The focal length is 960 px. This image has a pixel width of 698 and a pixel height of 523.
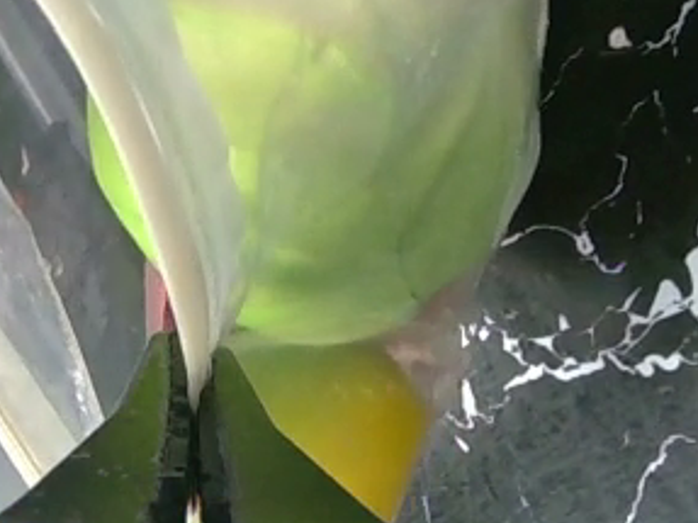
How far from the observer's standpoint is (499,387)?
1.035 feet

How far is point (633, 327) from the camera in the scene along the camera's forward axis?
27.9cm

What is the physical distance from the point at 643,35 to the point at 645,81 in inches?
0.47

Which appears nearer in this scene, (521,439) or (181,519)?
(181,519)

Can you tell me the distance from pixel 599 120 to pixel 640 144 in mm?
13

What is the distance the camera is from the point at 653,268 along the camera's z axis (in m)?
0.27

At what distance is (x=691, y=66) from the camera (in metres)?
0.25

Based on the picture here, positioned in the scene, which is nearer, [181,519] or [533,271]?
[181,519]

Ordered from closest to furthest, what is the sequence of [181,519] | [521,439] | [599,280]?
[181,519] < [599,280] < [521,439]

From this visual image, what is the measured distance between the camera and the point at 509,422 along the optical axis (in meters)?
0.32

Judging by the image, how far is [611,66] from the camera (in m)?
0.27

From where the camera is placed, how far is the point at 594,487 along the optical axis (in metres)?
0.30

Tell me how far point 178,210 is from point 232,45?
0.113ft

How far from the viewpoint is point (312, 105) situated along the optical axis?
156mm

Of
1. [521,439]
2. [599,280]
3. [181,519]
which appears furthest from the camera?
[521,439]

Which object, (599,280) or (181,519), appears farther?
(599,280)

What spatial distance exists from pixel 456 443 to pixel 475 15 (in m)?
0.19

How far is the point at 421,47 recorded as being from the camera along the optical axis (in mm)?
168

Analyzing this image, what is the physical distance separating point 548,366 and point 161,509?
232mm

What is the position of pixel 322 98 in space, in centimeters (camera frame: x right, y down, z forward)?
(-0.5, -2.7, 15.7)

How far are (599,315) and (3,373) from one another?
0.17m

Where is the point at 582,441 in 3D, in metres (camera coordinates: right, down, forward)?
(0.068, 0.053, 0.298)

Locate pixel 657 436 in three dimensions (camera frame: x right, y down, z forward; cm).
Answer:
(8.4, 4.8, 28.1)
